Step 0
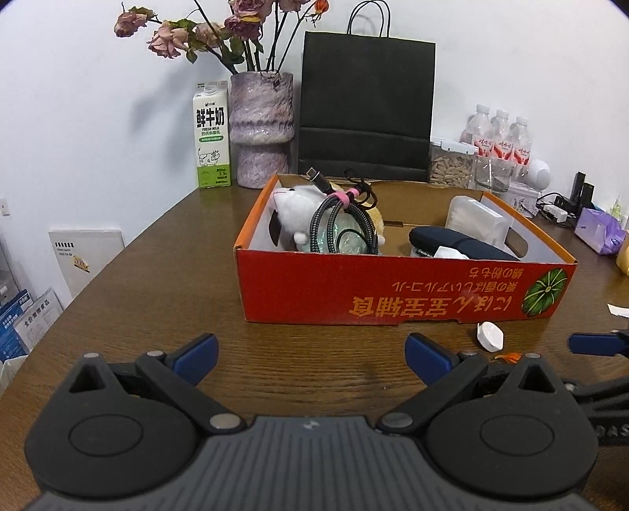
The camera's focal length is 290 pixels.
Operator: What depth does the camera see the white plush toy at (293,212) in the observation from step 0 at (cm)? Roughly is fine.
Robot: 28 cm
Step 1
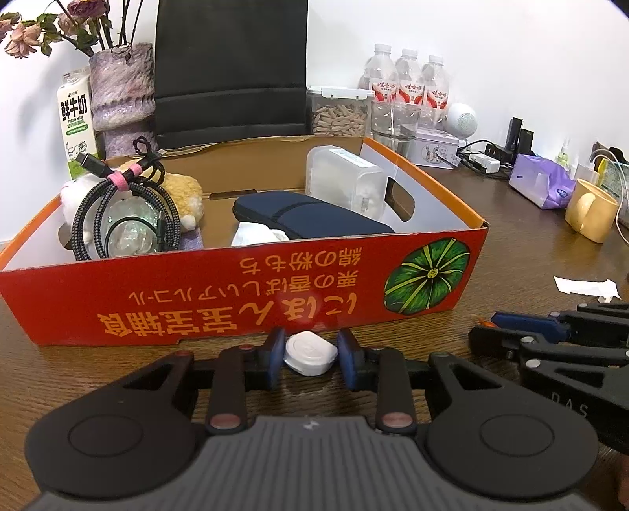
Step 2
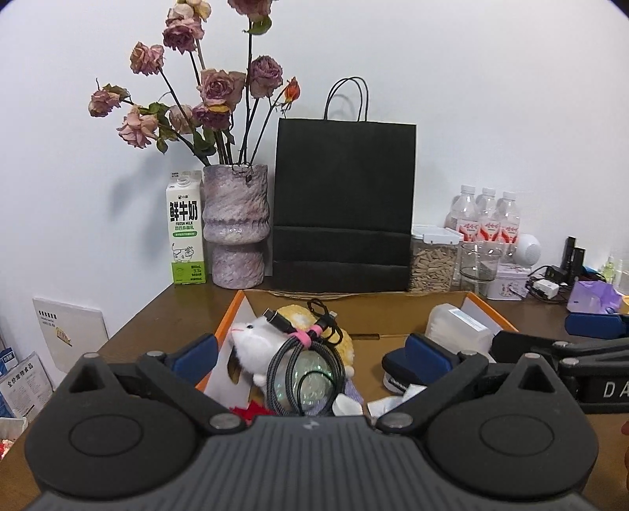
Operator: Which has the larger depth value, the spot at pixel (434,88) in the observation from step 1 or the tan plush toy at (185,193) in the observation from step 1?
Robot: the spot at pixel (434,88) in the observation from step 1
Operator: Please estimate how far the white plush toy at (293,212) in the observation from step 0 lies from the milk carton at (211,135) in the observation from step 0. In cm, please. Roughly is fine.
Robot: 40 cm
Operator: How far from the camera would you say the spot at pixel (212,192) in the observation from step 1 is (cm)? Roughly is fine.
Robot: 34 cm
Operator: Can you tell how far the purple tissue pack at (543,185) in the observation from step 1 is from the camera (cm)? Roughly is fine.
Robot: 38 cm
